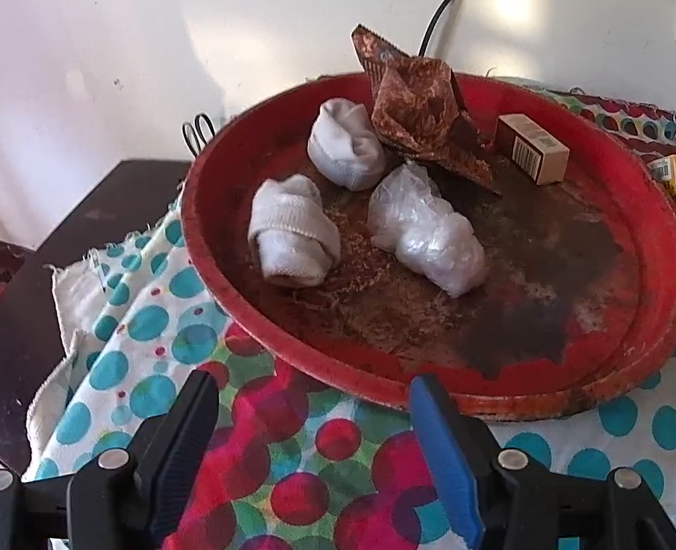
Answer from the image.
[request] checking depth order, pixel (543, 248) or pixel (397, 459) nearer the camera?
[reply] Checking pixel (543, 248) against pixel (397, 459), the one with less depth is pixel (397, 459).
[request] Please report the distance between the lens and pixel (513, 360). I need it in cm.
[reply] The camera sees pixel (513, 360) at a depth of 18.3 centimeters.
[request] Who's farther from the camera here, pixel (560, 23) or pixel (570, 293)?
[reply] Comparing how far pixel (560, 23) and pixel (570, 293) are from the camera, the farther is pixel (560, 23).
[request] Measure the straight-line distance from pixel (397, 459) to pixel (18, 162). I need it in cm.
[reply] Measured in 3D, the distance from pixel (397, 459) to pixel (18, 162) is 101.4 centimeters.
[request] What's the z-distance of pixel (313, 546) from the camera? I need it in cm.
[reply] Pixel (313, 546) appears at a camera distance of 13.2 centimeters.
